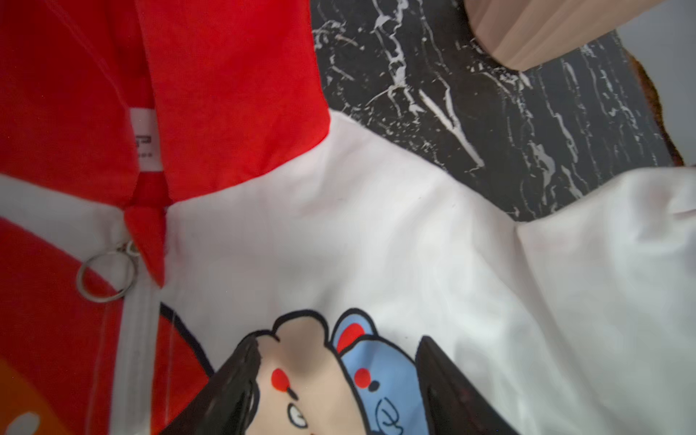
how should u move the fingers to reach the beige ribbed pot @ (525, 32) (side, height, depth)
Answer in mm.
147 mm right, 121 mm up, 171 mm forward
